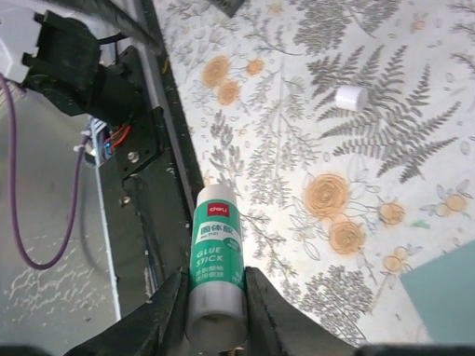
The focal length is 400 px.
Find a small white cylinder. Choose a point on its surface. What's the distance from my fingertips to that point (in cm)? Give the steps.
Where the fingertips would meet: at (217, 276), depth ≈ 14.9 cm
Small white cylinder: at (351, 96), depth ≈ 33.2 cm
Forward = object depth − fingertip depth = 33.2 − 14.9 = 18.3 cm
Right of the fingertips ≈ 11.0 cm
Down from the fingertips ≈ -12.6 cm
Total distance = √(forward² + right² + down²) = √(18.3² + 11.0² + (-12.6)²) = 24.8 cm
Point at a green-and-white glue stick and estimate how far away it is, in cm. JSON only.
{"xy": [217, 300], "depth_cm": 12.0}
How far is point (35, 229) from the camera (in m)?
0.620
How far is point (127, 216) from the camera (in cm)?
49.1
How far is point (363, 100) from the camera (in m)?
0.336
